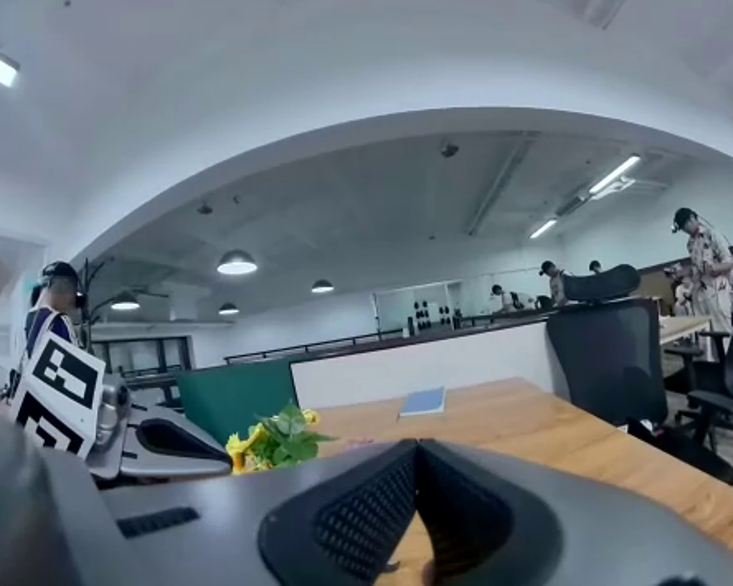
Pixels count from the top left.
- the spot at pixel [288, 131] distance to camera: 1315 millimetres.
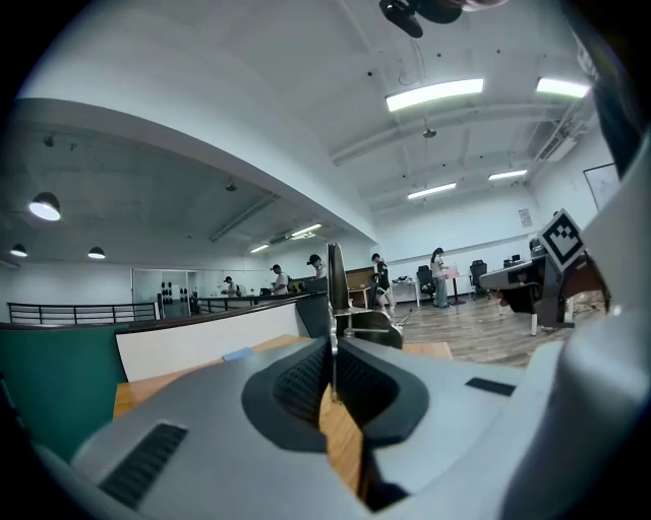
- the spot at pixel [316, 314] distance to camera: 1277 millimetres.
